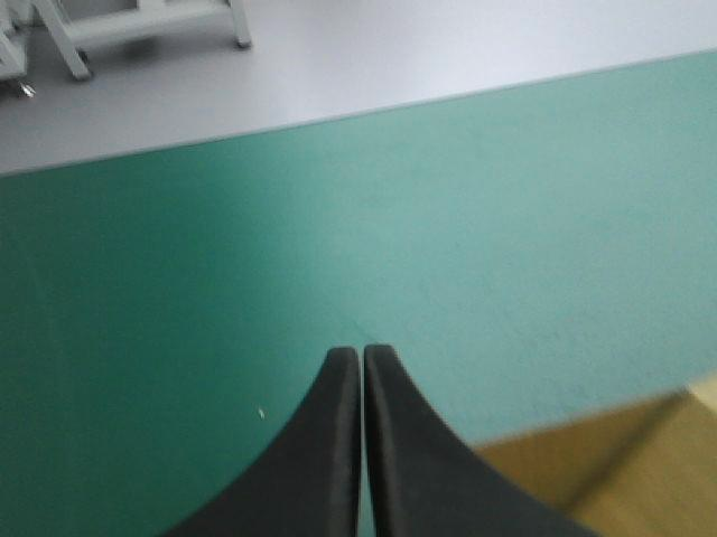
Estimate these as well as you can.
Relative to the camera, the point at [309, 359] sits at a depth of 39.9 centimeters.
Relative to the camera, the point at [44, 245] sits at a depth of 47.7 centimeters.
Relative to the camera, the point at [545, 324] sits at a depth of 40.3 centimeters.
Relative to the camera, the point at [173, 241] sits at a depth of 47.2 centimeters.
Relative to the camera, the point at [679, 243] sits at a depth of 43.7 centimeters.
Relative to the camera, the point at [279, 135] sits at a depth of 53.9 centimeters.
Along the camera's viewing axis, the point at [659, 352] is 38.6 centimeters out.
